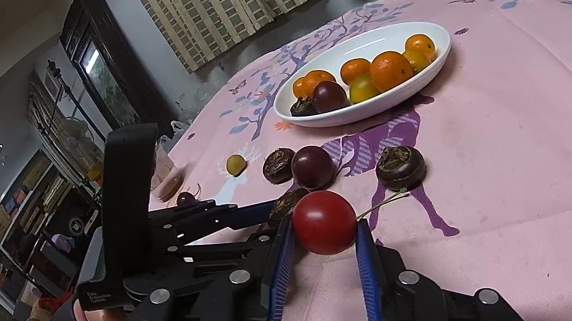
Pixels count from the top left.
If a point cloud filter discards everything beyond a cutoff distance, which of the yellow-brown round fruit at (362, 89) or the small red tomato at (324, 221) could survive while the other is cut? the small red tomato
Suppose a cable pulls the yellow-brown round fruit at (362, 89) and the small red tomato at (324, 221) toward the lens at the same speed. Does the small red tomato at (324, 221) arrive first? yes
